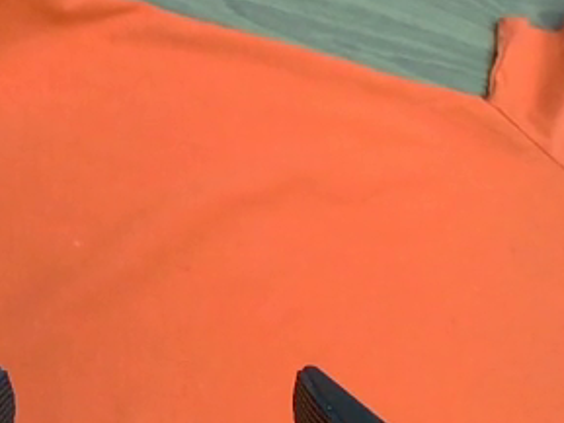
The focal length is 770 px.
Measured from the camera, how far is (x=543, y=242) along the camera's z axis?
505 mm

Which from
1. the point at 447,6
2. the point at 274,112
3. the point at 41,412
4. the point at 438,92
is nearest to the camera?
the point at 41,412

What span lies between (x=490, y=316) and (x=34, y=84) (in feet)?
0.939

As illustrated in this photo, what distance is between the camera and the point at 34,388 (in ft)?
0.986

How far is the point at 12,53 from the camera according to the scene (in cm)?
34.8

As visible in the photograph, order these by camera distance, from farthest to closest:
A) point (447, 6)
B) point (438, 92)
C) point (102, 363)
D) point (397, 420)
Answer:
point (447, 6) > point (438, 92) > point (397, 420) > point (102, 363)

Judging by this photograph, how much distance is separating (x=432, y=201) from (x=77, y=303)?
22.9cm

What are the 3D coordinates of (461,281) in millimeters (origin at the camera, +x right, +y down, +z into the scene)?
(102, 42, 456)

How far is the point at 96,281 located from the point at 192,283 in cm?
4.7

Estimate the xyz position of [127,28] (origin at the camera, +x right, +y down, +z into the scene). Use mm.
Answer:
(-78, -92, 388)

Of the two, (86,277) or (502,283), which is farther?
(502,283)

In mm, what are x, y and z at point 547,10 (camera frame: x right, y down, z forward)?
(187, -141, 588)

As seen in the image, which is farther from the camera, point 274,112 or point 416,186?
point 416,186

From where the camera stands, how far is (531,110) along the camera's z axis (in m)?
0.541

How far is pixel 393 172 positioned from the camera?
0.455 meters

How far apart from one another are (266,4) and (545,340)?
0.258 m

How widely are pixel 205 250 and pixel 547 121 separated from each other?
0.936 feet

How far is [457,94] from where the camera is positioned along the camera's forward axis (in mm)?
506

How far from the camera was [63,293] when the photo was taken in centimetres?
32.1

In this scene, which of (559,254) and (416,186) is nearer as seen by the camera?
(416,186)

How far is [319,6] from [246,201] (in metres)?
0.141

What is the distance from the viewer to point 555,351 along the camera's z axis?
18.80 inches

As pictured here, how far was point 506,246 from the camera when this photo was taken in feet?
1.594
